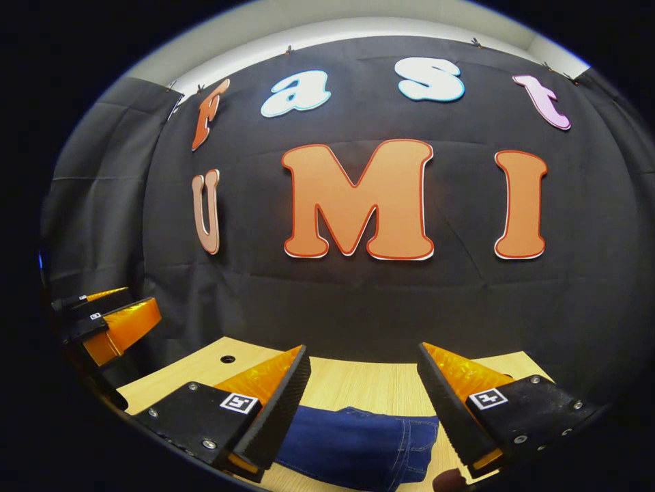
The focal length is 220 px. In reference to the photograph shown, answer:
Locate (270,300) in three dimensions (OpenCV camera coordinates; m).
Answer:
(-0.174, 0.181, 0.619)

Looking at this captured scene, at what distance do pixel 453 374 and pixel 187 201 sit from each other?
0.896 metres

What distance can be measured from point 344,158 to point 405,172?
0.152 m

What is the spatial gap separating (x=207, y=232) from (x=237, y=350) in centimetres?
48.6

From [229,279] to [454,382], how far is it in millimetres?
699

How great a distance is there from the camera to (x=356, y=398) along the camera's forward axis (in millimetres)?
424

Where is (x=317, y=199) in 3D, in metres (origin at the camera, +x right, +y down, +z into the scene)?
(-0.026, -0.126, 0.518)

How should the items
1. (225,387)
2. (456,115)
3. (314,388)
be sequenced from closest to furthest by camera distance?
(225,387), (456,115), (314,388)

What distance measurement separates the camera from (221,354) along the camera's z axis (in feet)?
2.082

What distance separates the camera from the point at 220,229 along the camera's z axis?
63.2 centimetres

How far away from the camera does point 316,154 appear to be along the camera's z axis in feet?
1.651

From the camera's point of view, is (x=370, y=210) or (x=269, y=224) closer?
(x=370, y=210)

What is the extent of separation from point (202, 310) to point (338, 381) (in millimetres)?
592

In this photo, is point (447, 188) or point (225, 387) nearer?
point (225, 387)

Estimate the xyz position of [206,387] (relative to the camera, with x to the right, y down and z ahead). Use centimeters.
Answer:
(-6.2, 7.4, 7.0)

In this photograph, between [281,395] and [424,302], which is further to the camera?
[424,302]

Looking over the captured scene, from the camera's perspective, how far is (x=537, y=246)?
1.202 feet

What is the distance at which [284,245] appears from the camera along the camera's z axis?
56.3 centimetres

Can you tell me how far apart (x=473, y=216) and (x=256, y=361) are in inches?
31.66

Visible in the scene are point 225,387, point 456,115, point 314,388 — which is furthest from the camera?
point 314,388

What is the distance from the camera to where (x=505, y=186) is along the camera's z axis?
37.6cm

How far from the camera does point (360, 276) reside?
0.524m

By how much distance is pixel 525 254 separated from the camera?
1.257 ft
